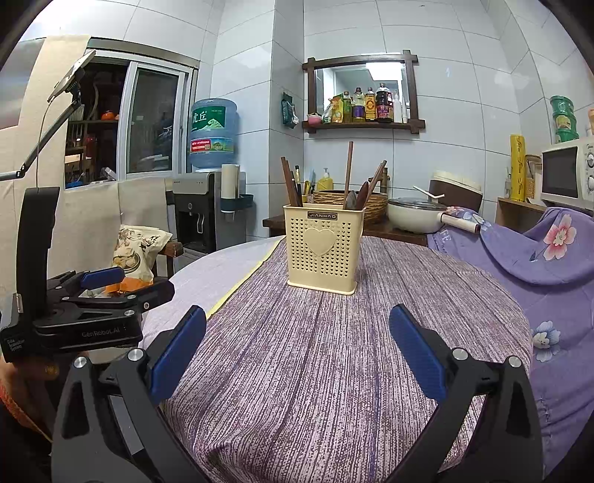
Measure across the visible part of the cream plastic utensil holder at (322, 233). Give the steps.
True span ≈ 13.3 cm
Edges: (286, 243), (359, 251)
Span in the image = √((359 − 286)² + (251 − 243)²) = 73 px
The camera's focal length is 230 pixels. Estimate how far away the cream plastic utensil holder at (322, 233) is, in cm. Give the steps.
Depth = focal length × true span / span in the image = 230 × 13.3 / 73 = 41.9 cm
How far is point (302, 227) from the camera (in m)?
0.406
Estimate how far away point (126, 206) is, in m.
0.913
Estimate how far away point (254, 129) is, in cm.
114.7
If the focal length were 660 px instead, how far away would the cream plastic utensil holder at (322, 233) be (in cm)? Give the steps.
Depth = focal length × true span / span in the image = 660 × 13.3 / 73 = 120.2 cm
